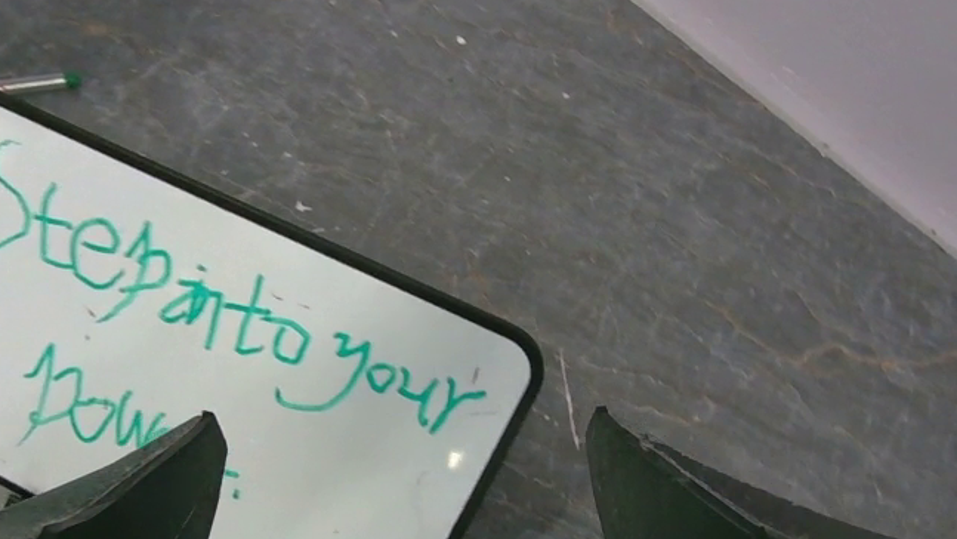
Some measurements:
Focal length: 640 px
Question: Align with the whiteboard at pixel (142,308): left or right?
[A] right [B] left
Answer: B

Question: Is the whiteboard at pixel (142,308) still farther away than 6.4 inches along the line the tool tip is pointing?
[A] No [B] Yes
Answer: A

